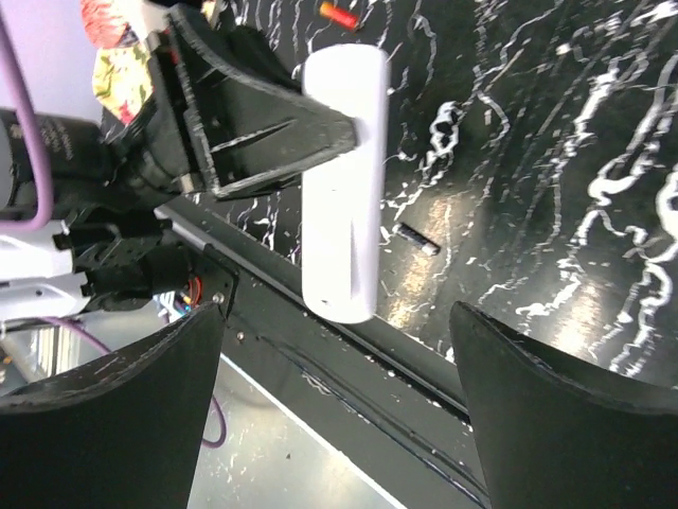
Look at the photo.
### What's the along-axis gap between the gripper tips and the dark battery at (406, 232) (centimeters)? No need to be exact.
17 centimeters forward.

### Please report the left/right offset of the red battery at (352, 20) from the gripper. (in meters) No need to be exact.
0.01 meters right or so.

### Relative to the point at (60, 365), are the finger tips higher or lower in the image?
The finger tips are higher in the image.

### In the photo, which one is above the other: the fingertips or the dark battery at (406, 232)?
In the photo, the dark battery at (406, 232) is above the fingertips.

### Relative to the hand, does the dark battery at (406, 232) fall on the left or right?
Hmm, right.

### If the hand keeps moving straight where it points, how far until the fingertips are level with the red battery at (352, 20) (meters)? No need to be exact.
0.32 meters forward.

